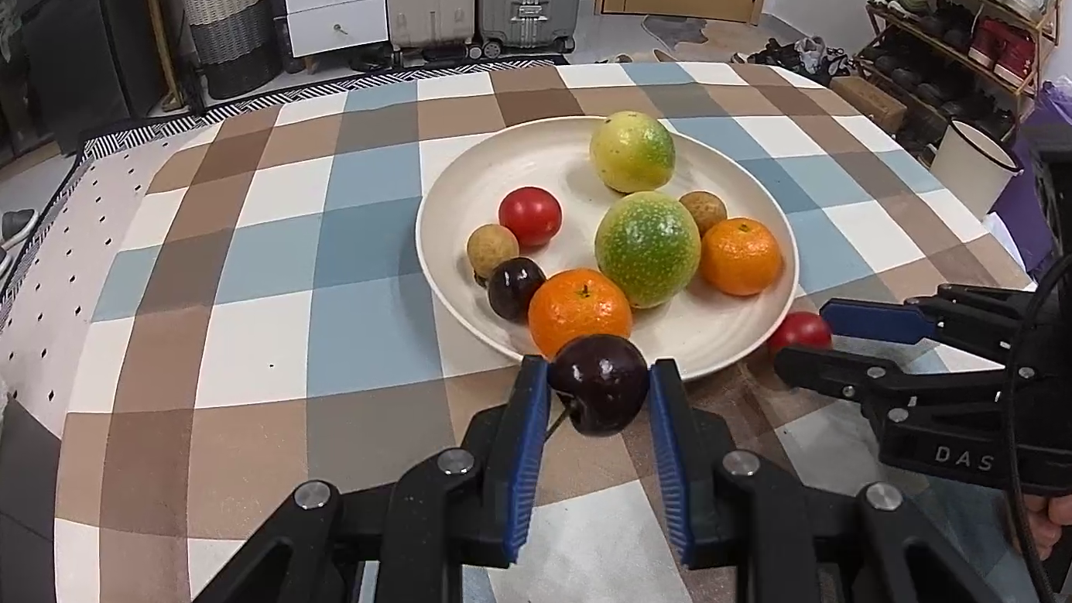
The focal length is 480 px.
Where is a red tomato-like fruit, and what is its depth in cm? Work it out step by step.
Position in the image: (532, 216)
Edge pixels: (510, 193), (552, 236)
Span in pixels = √((552 - 510)² + (236 - 193)²) = 60 px
Actual span ≈ 3.1 cm
Distance = focal length × actual span / span in pixels = 480 × 3.1 / 60 = 24.8 cm
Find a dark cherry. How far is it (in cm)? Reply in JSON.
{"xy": [601, 377], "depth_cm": 11.7}
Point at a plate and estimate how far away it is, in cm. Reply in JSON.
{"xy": [708, 327], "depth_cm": 22.9}
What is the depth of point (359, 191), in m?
0.284
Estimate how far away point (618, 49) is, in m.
1.901
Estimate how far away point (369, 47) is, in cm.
153.0
